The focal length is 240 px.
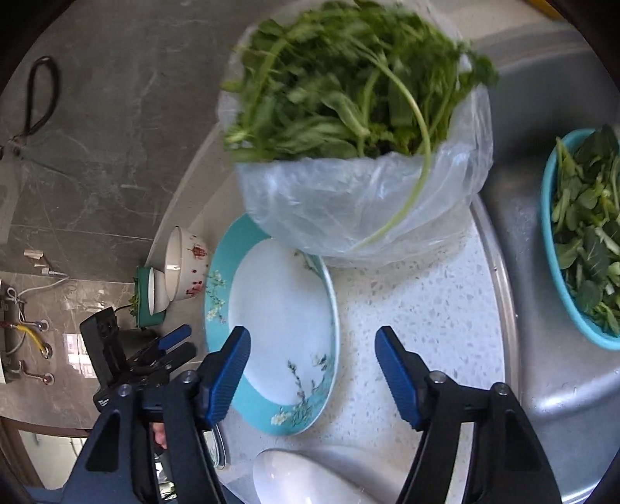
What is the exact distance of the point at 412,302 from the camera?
0.135 m

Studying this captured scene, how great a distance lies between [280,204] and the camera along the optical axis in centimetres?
11.4

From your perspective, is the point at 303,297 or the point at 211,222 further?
the point at 211,222

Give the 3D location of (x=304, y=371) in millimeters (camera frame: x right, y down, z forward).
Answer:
(-4, 89, 194)

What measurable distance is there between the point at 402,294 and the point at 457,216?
5.9cm

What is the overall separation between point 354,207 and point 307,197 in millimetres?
23

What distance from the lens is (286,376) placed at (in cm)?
20.8

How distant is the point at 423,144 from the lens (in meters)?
0.090

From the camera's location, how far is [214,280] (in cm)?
26.6

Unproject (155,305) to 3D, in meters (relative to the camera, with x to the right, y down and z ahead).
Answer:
(-0.354, 0.082, 0.458)

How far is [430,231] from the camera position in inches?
4.57

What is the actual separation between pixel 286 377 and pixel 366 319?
10.7cm

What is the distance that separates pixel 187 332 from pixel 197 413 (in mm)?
287

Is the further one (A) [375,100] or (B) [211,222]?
(B) [211,222]

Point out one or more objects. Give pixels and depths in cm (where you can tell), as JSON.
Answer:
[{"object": "plain white plate", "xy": [310, 481]}, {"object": "small white bowl", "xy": [155, 295], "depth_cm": 44.8}, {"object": "steel sink", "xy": [543, 388]}, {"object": "turquoise-rimmed plate", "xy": [279, 322], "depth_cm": 22.0}]

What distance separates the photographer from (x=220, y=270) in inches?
10.33

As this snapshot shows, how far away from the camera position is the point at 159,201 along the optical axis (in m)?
0.364

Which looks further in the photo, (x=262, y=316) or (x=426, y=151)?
(x=262, y=316)
